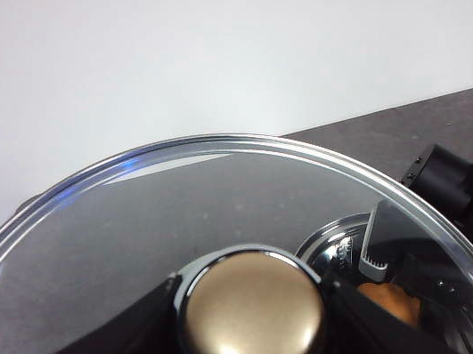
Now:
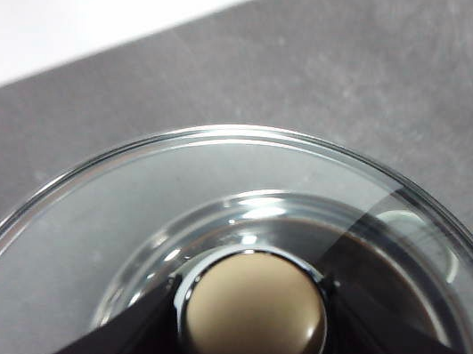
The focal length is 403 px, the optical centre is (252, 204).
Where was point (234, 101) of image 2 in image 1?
hidden
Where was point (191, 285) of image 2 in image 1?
moved
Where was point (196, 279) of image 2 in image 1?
moved
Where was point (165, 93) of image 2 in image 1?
hidden
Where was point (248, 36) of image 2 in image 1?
[388, 132]
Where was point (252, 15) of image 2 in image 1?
[393, 119]
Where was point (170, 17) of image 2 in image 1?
[331, 117]
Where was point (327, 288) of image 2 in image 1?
on the gripper
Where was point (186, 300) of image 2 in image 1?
moved
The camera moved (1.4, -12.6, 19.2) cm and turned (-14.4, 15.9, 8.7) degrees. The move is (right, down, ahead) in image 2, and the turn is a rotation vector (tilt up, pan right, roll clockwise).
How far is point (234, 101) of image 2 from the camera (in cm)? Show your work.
Same point in image 1: hidden, so can't triangulate
Depth by eye ~ 56.3 cm
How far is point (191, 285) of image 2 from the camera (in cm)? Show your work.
Same point in image 1: it moved, so can't triangulate
Depth by eye ~ 10.9 cm
